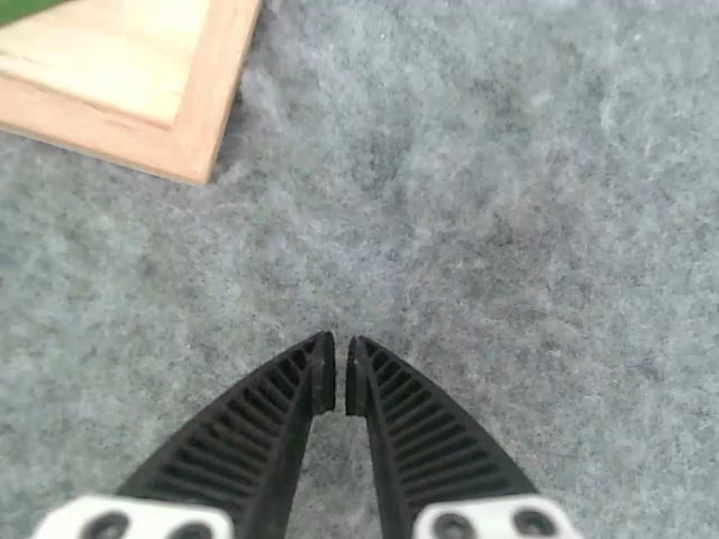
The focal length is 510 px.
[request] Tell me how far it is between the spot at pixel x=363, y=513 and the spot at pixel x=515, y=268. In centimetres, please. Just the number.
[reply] 8.0
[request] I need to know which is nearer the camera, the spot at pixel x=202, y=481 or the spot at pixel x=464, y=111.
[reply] spot at pixel x=202, y=481
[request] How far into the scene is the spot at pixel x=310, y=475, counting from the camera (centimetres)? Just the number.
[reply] 13.4
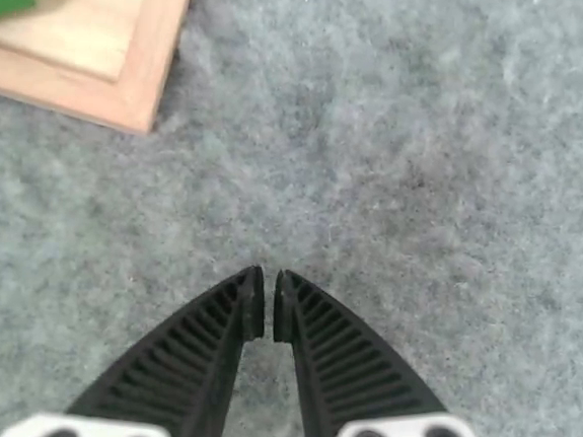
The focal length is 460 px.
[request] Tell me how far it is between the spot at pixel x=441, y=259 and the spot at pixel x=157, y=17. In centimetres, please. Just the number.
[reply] 11.4
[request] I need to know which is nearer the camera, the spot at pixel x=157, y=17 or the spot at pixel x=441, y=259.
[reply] spot at pixel x=157, y=17
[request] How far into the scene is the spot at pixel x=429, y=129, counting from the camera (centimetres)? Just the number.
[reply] 15.1
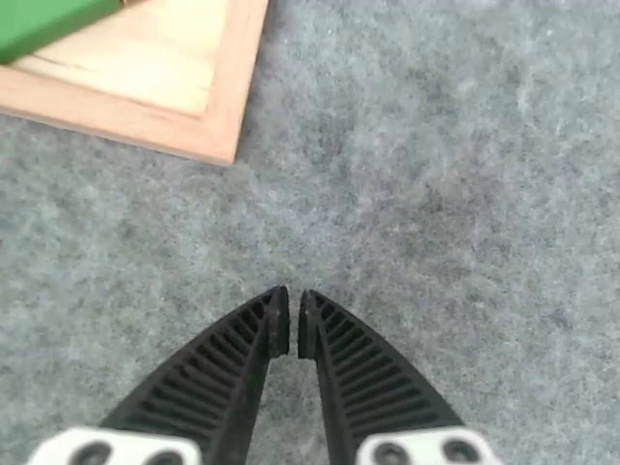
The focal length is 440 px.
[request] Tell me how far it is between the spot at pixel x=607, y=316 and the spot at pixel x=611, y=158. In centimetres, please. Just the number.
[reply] 6.0
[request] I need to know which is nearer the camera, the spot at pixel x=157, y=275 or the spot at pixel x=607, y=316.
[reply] spot at pixel x=157, y=275
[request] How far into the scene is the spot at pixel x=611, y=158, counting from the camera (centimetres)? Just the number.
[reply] 16.7
